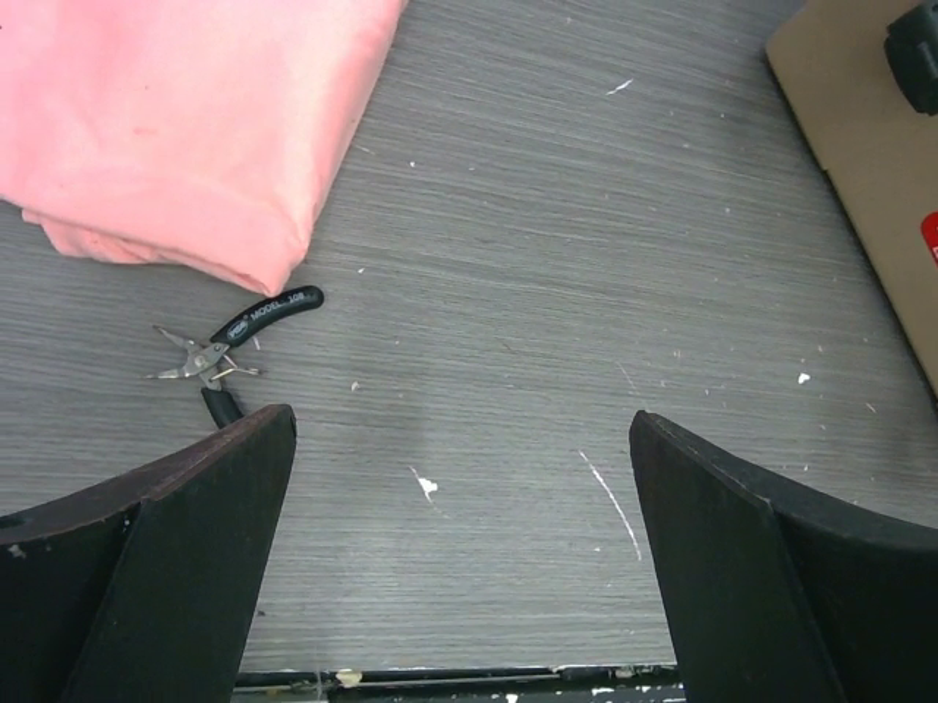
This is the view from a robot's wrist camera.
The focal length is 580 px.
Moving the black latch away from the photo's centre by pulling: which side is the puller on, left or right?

Right

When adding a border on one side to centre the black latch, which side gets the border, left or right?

Right

